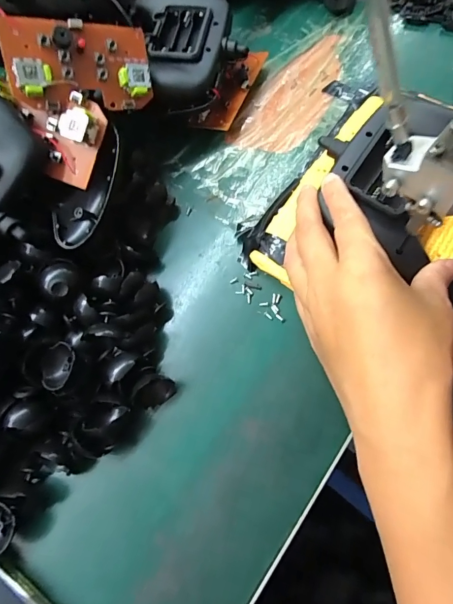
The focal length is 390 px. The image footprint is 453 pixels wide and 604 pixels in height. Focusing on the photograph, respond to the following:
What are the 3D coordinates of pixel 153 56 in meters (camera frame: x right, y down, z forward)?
(-0.058, -0.196, 0.293)

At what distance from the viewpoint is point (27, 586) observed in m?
0.25

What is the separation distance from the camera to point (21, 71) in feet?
0.78

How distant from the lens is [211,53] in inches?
11.56

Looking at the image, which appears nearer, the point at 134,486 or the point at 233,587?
the point at 233,587

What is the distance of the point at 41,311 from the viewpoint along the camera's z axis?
0.28 meters

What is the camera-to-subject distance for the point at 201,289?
0.29m

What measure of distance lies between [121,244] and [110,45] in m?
0.14

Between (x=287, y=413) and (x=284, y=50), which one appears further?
(x=284, y=50)

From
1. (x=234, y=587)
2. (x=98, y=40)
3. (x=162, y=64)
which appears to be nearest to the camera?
(x=234, y=587)

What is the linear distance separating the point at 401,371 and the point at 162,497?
0.17 metres

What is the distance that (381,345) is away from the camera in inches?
6.63

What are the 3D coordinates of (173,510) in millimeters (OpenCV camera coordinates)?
(-30, 122, 248)

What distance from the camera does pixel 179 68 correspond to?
0.29 meters

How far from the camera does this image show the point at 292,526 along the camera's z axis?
232 millimetres

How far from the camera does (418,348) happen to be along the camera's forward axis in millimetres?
165

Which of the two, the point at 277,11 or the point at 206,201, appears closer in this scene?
the point at 206,201

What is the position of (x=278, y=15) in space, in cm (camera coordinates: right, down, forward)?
(5.2, -28.9, 35.6)

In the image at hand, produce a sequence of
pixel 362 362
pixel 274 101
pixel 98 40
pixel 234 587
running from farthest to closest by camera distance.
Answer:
pixel 274 101
pixel 98 40
pixel 234 587
pixel 362 362

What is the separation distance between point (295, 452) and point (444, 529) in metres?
0.09

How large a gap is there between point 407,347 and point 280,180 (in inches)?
7.25

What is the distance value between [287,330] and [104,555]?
6.78 inches

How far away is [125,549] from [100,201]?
0.723 feet
